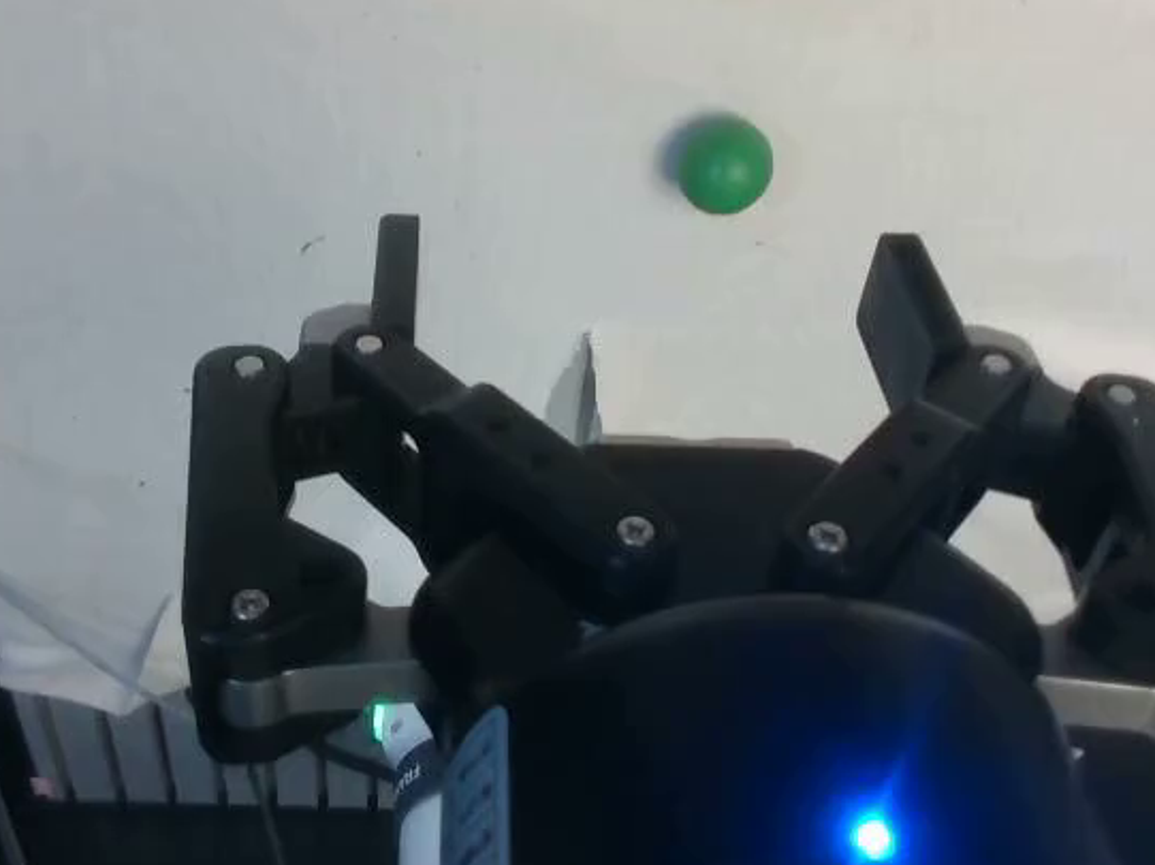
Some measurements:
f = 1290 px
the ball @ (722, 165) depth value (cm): 57.6
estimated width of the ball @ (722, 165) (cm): 4.1
